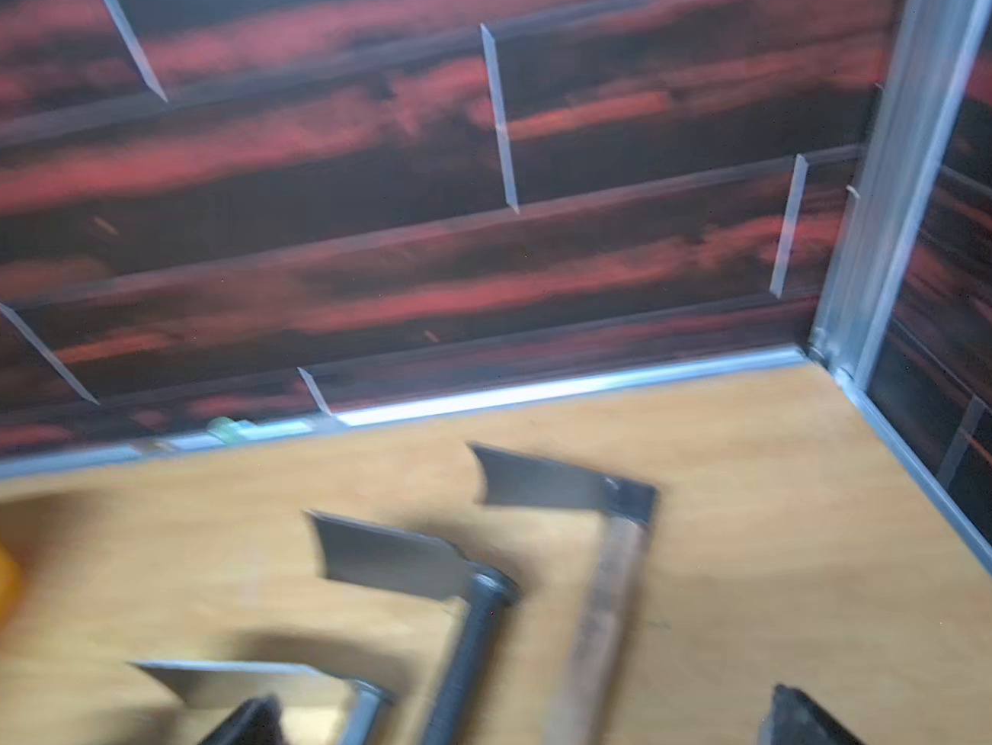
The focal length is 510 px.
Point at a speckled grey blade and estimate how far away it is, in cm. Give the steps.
Position in the image: (372, 556)
Edges: (320, 545), (469, 575)
Size in the image = sqrt((469 - 320)^2 + (575 - 545)^2) = 152 px
Real size: about 9.3 cm
Depth = focal length * real size / size in the image = 510 * 9.3 / 152 = 31.2 cm
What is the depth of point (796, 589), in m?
0.30
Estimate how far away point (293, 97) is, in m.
0.35
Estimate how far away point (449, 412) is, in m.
0.49
